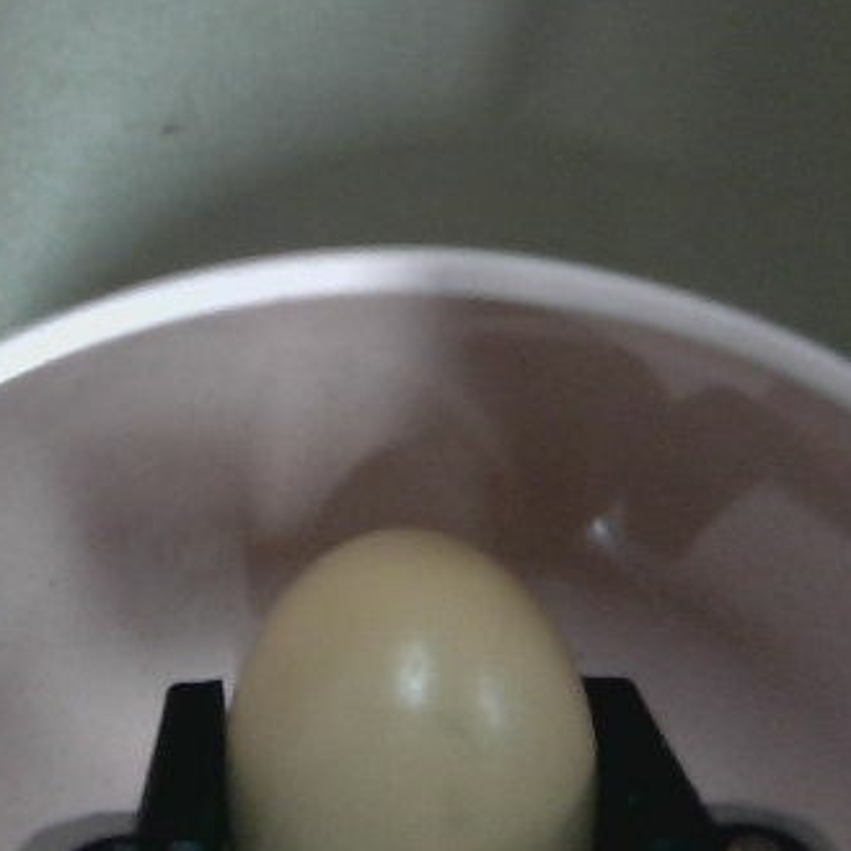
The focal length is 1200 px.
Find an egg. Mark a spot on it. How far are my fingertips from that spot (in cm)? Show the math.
Where the fingertips would meet: at (397, 755), depth ≈ 16.0 cm
Egg: at (409, 720), depth ≈ 13.7 cm
Ahead = object depth - fingertip depth = 13.7 - 16.0 = -2.3 cm
Right of the fingertips ≈ 0.0 cm
Down from the fingertips ≈ -1.2 cm
Straight-line distance = √(ahead² + right² + down²) = √((-2.3)² + 0.0² + (-1.2)²) = 2.6 cm
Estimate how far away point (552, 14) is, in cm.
15.6
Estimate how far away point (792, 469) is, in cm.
12.8
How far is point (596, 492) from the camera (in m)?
0.160
